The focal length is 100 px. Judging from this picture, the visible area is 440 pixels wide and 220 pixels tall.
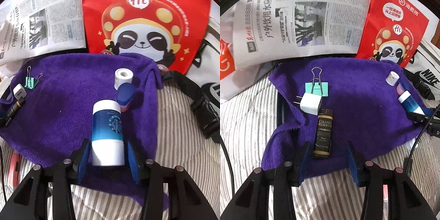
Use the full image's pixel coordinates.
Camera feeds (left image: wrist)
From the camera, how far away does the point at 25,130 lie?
140mm

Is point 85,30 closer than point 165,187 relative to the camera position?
No

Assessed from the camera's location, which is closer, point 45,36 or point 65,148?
point 65,148

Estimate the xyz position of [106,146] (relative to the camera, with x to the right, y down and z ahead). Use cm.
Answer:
(-0.3, 3.6, 9.7)

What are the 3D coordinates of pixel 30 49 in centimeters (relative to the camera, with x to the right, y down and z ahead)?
(-20.1, -15.7, 17.4)

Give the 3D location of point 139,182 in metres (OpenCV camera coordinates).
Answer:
(0.021, 0.050, 0.059)

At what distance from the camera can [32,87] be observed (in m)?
0.188

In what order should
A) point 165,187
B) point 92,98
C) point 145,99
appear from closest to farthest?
1. point 165,187
2. point 145,99
3. point 92,98

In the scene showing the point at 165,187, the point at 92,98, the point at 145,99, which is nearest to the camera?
the point at 165,187

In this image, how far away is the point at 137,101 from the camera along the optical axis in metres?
0.166

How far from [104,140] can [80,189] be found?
0.080m

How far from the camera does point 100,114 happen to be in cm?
11.7

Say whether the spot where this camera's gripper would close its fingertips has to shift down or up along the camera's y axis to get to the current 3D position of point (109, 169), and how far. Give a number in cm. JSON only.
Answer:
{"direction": "down", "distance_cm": 3.2}

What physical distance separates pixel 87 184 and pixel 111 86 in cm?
15.8

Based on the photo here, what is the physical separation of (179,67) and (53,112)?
264 millimetres

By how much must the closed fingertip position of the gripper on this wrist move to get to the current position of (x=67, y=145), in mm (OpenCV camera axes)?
(-59, 6, 3)

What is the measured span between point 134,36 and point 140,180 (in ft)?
0.672

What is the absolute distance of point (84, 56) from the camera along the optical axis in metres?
0.193

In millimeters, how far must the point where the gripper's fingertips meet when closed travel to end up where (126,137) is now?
25

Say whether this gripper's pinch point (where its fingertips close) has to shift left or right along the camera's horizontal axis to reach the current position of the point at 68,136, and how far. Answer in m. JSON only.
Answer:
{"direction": "left", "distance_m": 0.059}

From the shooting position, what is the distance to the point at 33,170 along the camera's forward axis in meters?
0.053

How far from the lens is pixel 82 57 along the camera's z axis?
0.636 feet

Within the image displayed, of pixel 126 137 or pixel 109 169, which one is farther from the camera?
pixel 126 137

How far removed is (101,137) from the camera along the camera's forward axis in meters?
0.103

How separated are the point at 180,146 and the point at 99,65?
0.683 ft

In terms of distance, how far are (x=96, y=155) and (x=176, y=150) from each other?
120 mm

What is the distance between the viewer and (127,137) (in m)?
0.136
